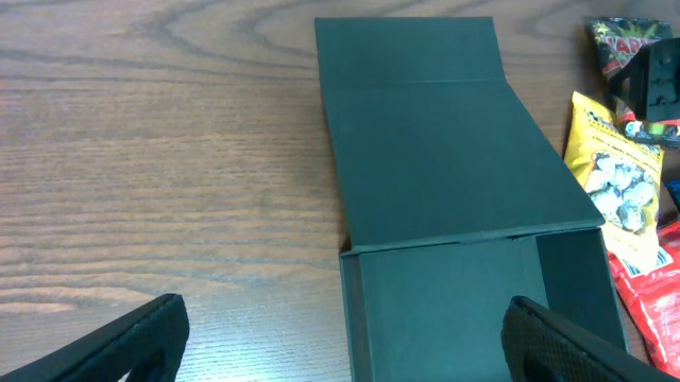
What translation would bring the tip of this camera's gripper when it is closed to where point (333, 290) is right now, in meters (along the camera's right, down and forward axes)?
(-0.008, 0.054, 0.213)

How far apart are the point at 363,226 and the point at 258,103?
0.169 metres

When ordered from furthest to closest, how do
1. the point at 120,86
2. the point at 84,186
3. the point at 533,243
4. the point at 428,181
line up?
the point at 533,243, the point at 120,86, the point at 84,186, the point at 428,181

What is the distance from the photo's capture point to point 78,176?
29.7cm

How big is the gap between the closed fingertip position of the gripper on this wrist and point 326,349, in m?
0.228

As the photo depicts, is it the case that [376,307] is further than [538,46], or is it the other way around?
[538,46]

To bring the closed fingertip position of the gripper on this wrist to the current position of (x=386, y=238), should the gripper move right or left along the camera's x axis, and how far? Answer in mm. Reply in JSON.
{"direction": "right", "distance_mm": 31}

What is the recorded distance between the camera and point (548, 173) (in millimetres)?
289

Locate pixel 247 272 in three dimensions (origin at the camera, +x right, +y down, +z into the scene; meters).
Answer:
(-0.084, 0.070, 0.301)

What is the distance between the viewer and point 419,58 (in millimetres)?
362

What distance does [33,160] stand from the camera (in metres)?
0.294

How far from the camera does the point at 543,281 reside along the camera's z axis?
1.092 ft

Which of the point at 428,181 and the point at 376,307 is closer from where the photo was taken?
the point at 428,181

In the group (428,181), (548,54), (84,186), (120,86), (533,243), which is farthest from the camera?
(548,54)

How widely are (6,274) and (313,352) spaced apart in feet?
0.845

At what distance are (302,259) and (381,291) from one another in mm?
78

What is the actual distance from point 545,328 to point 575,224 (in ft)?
0.748

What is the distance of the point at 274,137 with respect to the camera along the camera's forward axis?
1.073 ft

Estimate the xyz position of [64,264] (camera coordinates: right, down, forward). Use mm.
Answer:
(-231, 61, 282)

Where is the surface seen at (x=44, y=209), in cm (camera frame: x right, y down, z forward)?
(-25.3, 1.5, 28.8)

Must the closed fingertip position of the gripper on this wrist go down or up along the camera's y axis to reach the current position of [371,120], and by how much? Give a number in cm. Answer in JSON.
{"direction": "up", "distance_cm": 9.8}

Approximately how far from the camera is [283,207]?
316 millimetres

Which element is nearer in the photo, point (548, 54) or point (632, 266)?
point (632, 266)

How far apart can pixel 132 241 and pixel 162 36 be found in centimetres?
19.7

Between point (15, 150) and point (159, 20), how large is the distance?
0.172m

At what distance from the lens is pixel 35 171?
293 millimetres

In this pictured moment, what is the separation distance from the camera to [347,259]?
295 mm
